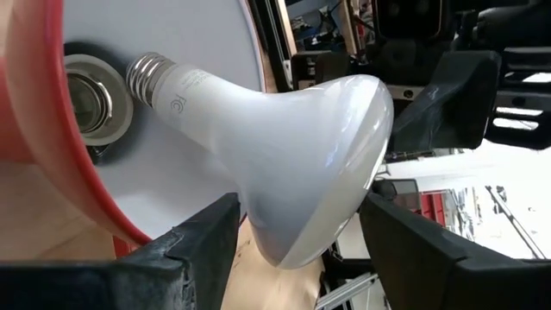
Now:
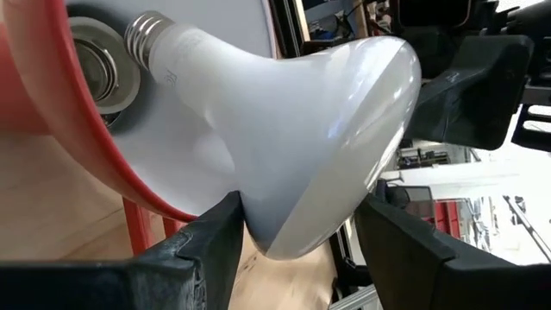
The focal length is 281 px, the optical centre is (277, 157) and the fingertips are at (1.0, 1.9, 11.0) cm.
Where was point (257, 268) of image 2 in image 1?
[242, 263]
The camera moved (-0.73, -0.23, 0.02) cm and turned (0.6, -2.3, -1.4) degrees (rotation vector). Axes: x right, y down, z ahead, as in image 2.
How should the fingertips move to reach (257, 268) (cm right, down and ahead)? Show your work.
In image 1: (242, 263)
Lens distortion: small
Corrected for the turn = (242, 263) rotated by (-0.6, 2.3, 1.4) degrees = (251, 265)
Parallax in x = 251 - 257 = -6 px, too small to triangulate
Depth by eye ~ 33.9 cm
Right of the camera = (x - centre x) * depth / focal length = (257 - 277) * 33.9 / 281 = -2.4 cm
Down from the camera = (y - centre y) * depth / focal length = (268 - 157) * 33.9 / 281 = 13.4 cm
From the fingertips = (right, down, depth) - fingertips = (-2.4, 13.4, 33.9) - (1.0, 1.9, 11.0) = (-3.4, 11.5, 22.9) cm
Would the fingertips close on that exact spot? no
